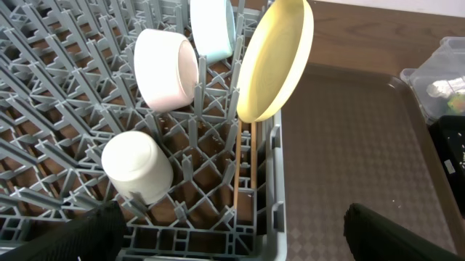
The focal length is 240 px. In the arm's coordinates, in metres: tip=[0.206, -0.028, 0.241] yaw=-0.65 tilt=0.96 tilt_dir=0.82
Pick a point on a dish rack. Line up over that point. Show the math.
Dish rack: pixel (51, 173)
Spot straight below the gripper: (205, 245)
Gap right in the picture ≈ -0.222 m
Gap up in the picture ≈ 0.085 m
Picture right, in the arm's axes = (cos(yaw), sin(yaw)) = (cos(-0.65), sin(-0.65)) = (0.796, -0.605)
Picture up, in the arm's axes = (-sin(yaw), cos(yaw)) = (0.605, 0.796)
Move = gap right × picture right + gap up × picture up = -0.222 × (0.796, -0.605) + 0.085 × (0.605, 0.796) = (-0.125, 0.202) m
New position = tip + move = (0.206, -0.028) + (-0.125, 0.202) = (0.081, 0.174) m
Length of the move = √((-0.125)² + 0.202²) = 0.238 m
Lined up before the move (within 0.02 m)? 0.238 ≥ 0.02, so no
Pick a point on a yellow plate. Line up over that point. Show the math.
Yellow plate: pixel (280, 46)
Spot straight below the gripper: (205, 245)
Gap right in the picture ≈ 0.084 m
Gap up in the picture ≈ 0.256 m
Picture right, in the arm's axes = (cos(yaw), sin(yaw)) = (cos(-0.65), sin(-0.65)) = (0.796, -0.605)
Picture up, in the arm's axes = (-sin(yaw), cos(yaw)) = (0.605, 0.796)
Move = gap right × picture right + gap up × picture up = 0.084 × (0.796, -0.605) + 0.256 × (0.605, 0.796) = (0.222, 0.153) m
New position = tip + move = (0.206, -0.028) + (0.222, 0.153) = (0.428, 0.125) m
Length of the move = √(0.222² + 0.153²) = 0.270 m
Lined up before the move (within 0.02 m)? 0.270 ≥ 0.02, so no
